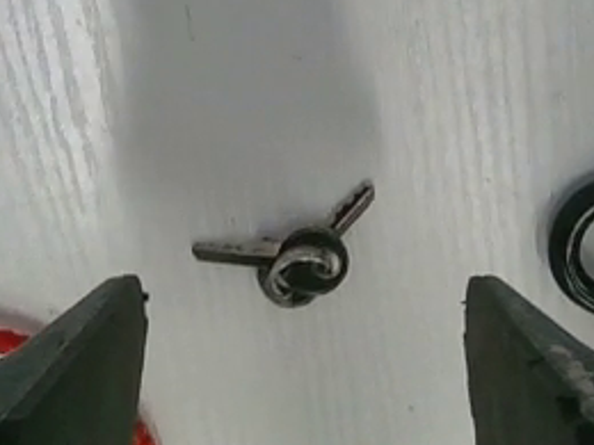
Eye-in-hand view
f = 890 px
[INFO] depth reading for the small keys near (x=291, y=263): 7.4 inches
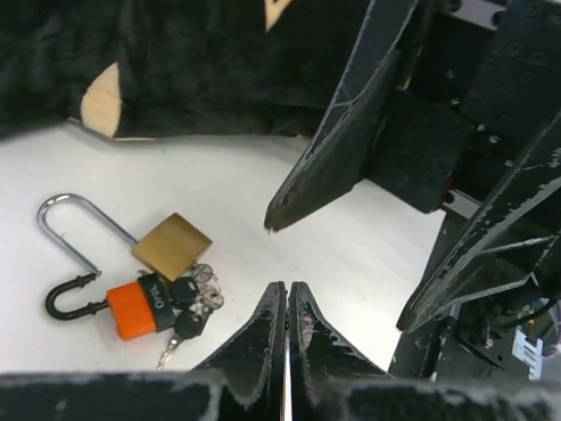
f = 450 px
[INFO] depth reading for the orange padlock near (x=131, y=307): 13.3 inches
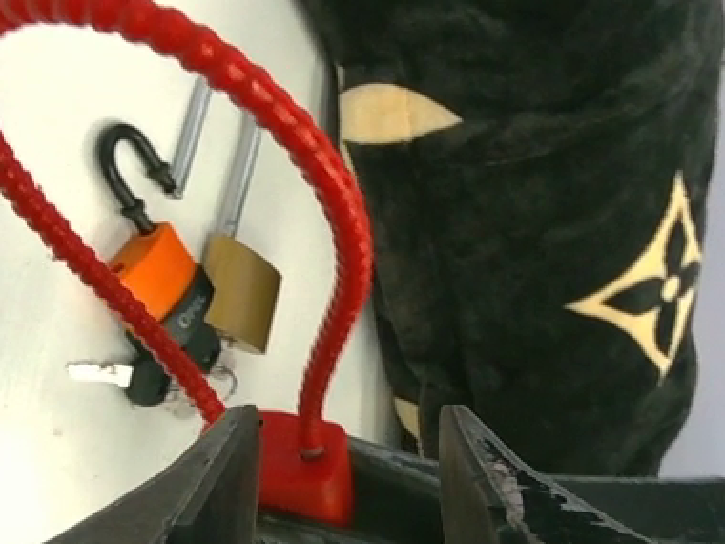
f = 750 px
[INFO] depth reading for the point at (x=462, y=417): 5.3 inches
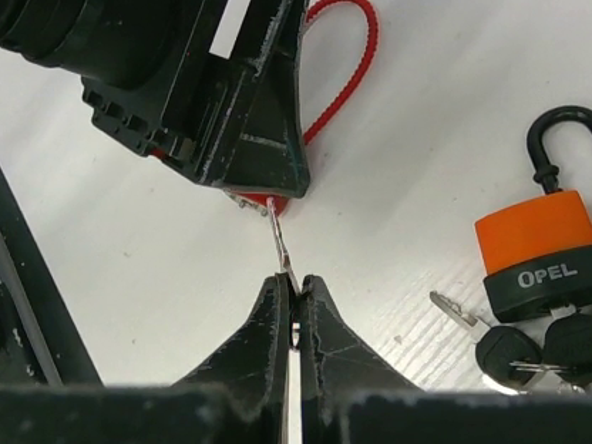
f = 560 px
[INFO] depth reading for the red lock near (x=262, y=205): 11.5 inches
